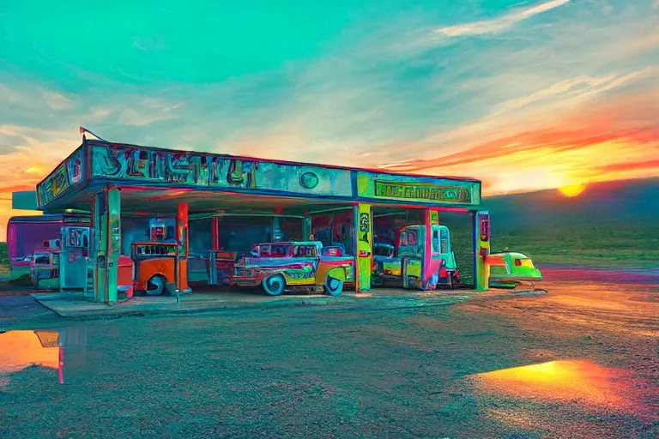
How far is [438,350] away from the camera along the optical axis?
8.51m

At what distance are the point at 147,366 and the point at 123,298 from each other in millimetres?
7848

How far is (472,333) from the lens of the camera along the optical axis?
10102 mm

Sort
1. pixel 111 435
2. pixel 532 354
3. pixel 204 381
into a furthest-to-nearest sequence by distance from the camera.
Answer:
pixel 532 354
pixel 204 381
pixel 111 435

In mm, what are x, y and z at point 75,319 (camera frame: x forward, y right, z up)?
(11594, -5714, -2245)

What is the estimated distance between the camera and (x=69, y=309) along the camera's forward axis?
12.7 meters

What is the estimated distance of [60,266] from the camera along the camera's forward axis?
19.0 metres

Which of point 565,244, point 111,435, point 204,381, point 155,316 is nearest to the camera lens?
point 111,435

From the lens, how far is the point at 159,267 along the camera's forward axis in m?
16.6

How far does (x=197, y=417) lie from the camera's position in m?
5.15

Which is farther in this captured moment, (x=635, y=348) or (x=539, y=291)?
(x=539, y=291)

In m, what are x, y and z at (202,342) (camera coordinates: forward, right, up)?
(9.01, -2.21, -2.15)

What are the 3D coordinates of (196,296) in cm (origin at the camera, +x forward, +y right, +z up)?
(1614, -417, -240)

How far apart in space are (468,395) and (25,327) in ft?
30.4

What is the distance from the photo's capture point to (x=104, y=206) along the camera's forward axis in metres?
14.0

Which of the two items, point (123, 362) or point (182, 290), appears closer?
point (123, 362)

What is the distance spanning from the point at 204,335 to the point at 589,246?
220 ft

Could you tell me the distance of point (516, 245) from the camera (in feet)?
244

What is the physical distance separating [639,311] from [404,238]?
837 cm

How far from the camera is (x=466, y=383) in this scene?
6473 mm

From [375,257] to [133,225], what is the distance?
1047 centimetres

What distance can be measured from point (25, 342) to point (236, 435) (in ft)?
20.8

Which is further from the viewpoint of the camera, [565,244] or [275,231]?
[565,244]
